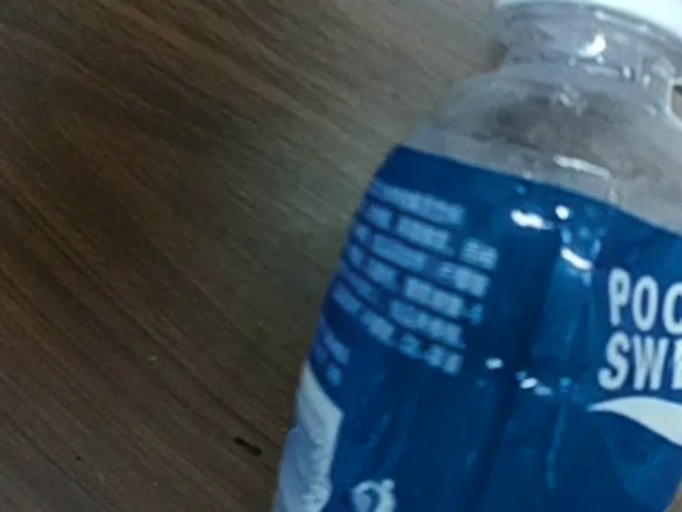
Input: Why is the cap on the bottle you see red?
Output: The bottle's cap isn't red; it's white.
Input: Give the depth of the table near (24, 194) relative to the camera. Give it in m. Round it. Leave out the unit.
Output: 0.15
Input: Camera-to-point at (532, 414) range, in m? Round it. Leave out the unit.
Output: 0.06
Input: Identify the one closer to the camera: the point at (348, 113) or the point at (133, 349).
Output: point at (348, 113)
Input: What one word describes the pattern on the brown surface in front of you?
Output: Woodgrain
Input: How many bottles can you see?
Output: Just one
